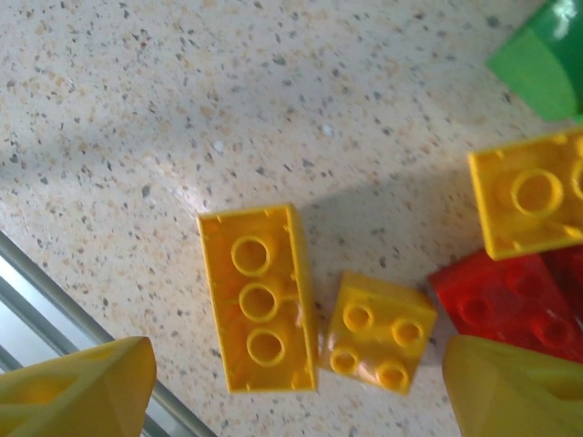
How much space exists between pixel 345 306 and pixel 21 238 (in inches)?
5.76

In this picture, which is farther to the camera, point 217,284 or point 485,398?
point 217,284

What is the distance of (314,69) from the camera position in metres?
0.12

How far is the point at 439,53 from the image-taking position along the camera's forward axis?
11.7 centimetres

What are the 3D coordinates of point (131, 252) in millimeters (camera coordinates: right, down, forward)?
(-68, 13, 149)

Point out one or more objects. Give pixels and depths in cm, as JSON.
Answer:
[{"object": "small yellow brick", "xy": [378, 332], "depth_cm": 11.5}, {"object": "red brick", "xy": [506, 305], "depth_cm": 10.6}, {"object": "long yellow brick", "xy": [260, 298], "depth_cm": 12.2}]

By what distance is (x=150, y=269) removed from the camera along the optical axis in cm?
14.9

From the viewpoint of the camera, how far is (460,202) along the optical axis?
0.405 feet

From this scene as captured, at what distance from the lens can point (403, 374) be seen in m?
0.11

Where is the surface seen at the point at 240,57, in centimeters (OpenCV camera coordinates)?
(-1.9, -6.0, 12.9)

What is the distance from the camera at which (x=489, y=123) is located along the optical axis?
0.12 m

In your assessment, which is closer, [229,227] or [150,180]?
[229,227]

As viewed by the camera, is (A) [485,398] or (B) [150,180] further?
(B) [150,180]

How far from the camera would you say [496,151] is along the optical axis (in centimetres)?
9.9

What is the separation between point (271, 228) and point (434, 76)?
0.244 ft

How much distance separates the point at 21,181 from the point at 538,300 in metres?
0.20

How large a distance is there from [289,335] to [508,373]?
0.07m

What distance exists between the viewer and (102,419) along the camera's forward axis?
0.07 meters
